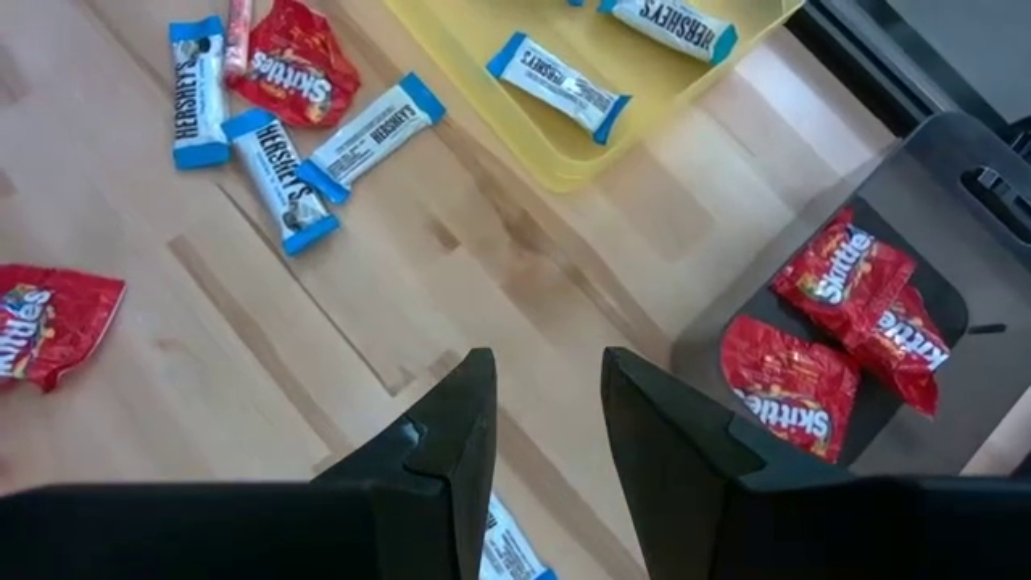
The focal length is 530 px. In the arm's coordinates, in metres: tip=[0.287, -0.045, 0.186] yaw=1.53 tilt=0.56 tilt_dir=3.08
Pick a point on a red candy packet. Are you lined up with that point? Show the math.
Red candy packet: pixel (58, 303)
Where the gripper would land: (525, 384)
Offset right in the image ≈ -0.255 m
Offset up in the image ≈ 0.042 m
Image right, in the arm's axes = (cos(yaw), sin(yaw)) = (cos(1.53), sin(1.53)) = (0.041, 0.999)
Image up, in the arm's axes = (-sin(yaw), cos(yaw)) = (-0.999, 0.041)
Move = offset right × image right + offset up × image up = -0.255 × (0.041, 0.999) + 0.042 × (-0.999, 0.041) = (-0.052, -0.253) m
New position = tip + move = (0.287, -0.045) + (-0.052, -0.253) = (0.235, -0.298) m
Distance to move = √((-0.052)² + (-0.253)²) = 0.258 m
Lined up (within 0.02 m)? 0.258 ≥ 0.02, so no
